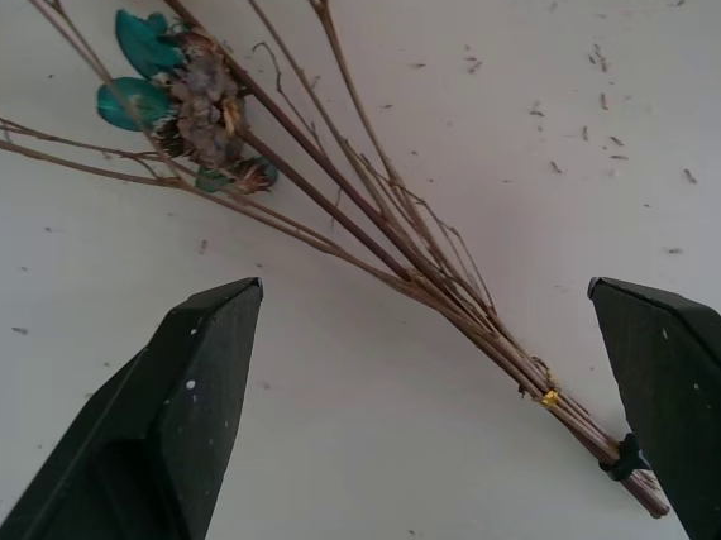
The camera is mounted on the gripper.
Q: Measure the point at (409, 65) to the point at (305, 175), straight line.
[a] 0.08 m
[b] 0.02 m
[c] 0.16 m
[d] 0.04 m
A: d
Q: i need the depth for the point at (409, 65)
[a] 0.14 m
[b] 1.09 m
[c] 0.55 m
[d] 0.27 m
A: a
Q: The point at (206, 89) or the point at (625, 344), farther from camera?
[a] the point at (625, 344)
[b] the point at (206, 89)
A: b
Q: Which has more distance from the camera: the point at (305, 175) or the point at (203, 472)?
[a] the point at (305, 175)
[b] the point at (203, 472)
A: a
